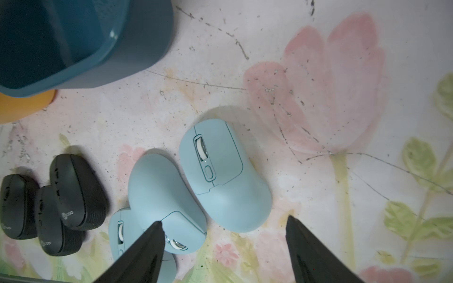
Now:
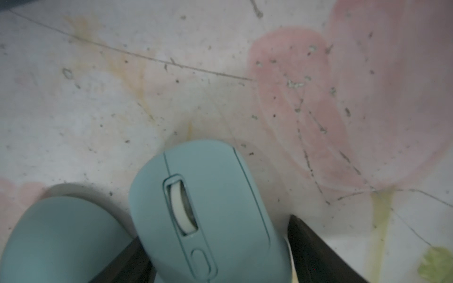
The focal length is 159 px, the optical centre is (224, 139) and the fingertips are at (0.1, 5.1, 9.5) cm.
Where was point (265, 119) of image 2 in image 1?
[255, 109]
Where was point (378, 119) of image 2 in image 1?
[323, 106]
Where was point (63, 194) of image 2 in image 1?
[152, 154]
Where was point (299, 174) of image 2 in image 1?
[278, 142]
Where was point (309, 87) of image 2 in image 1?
[277, 91]
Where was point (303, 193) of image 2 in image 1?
[282, 155]
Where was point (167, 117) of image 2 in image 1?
[204, 111]
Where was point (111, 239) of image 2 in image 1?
[174, 176]
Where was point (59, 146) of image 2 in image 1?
[154, 128]
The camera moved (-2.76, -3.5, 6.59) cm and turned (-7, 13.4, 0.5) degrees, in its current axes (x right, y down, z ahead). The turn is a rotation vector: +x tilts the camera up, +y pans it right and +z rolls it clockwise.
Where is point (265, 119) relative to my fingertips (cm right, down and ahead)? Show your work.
In image 1: (255, 109)
Lens distortion: small
With the camera's turn undone = (255, 109) rotated by (7, -13.4, -0.5) degrees = (217, 89)
Shift in x = 217 - 265 = -48 px
Pixels from centre = 217 - 224 = -7 px
Depth = (focal length * move right - pixels from centre * move ahead) / shift = (159 * (-2.76) - (-7) * 6.59) / (-48) = (-438.84 - (-46.13)) / (-48) = -392.71 / (-48) = 8.2 cm
Right of the camera = (x - centre x) * depth / focal length = (265 - 224) * 8.2 / 159 = 2.1 cm
Down from the camera = (y - centre y) * depth / focal length = (119 - 139) * 8.2 / 159 = -1.0 cm
Offset = (right, down, depth) - fingertips = (2.1, -1.0, 8.2) - (0.1, 5.1, 9.5) = (2.0, -6.1, -1.3) cm
Between the fingers? no
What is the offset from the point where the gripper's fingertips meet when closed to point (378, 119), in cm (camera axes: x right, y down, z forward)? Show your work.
In image 1: (323, 106)
Lens distortion: small
With the camera's turn undone = (323, 106) rotated by (7, -13.4, -0.5) degrees = (279, 89)
Shift in x = 279 - 378 = -99 px
Pixels from centre = 279 - 224 = 55 px
Depth = (focal length * move right - pixels from centre * move ahead) / shift = (159 * (-2.76) - 55 * 6.59) / (-99) = (-438.84 - 362.45) / (-99) = -801.29 / (-99) = 8.1 cm
Right of the camera = (x - centre x) * depth / focal length = (378 - 224) * 8.1 / 159 = 7.8 cm
Down from the camera = (y - centre y) * depth / focal length = (119 - 139) * 8.1 / 159 = -1.0 cm
Offset = (right, down, depth) - fingertips = (7.8, -1.0, 8.1) - (0.1, 5.1, 9.5) = (7.7, -6.1, -1.4) cm
Between the fingers? no
